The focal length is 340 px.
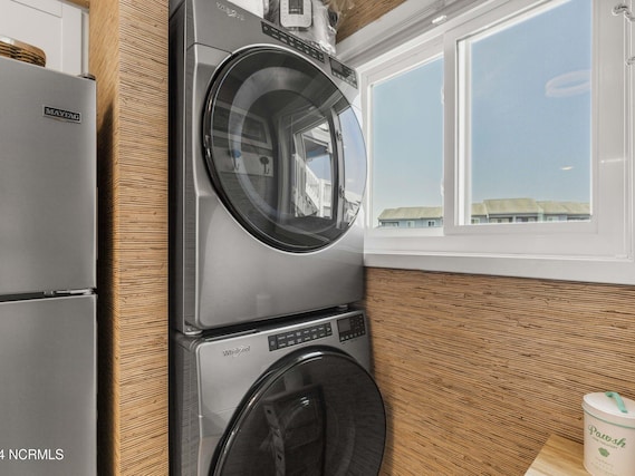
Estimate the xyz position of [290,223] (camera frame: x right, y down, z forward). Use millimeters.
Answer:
(-81, -44, 1047)

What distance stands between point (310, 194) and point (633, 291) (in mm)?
868

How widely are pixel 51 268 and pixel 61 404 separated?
32 cm

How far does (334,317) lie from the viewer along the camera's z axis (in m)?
1.20

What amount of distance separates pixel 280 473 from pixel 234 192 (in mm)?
816

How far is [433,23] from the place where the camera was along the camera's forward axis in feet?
4.14

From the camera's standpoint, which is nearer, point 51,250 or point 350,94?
point 51,250

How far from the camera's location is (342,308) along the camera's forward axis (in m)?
1.33

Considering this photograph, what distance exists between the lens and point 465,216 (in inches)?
50.5

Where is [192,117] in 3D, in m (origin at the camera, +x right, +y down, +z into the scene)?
(-0.32, -0.31, 0.89)

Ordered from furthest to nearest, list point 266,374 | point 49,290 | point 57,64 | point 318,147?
point 57,64 → point 318,147 → point 266,374 → point 49,290

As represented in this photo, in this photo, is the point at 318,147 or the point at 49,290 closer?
the point at 49,290

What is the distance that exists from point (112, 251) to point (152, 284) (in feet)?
0.44

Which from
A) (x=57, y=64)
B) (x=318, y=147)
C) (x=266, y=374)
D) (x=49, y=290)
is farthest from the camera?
(x=57, y=64)

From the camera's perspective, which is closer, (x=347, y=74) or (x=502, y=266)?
(x=502, y=266)

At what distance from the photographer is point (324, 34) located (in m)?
1.34

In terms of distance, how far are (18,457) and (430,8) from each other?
1.75 metres

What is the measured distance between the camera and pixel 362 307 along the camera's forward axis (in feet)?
4.67

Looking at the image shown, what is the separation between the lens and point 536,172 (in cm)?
112

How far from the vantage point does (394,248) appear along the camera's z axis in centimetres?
146

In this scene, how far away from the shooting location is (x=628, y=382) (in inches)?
32.1

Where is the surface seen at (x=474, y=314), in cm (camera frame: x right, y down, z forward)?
(50, 24, 108)

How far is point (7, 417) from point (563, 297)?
4.40 feet
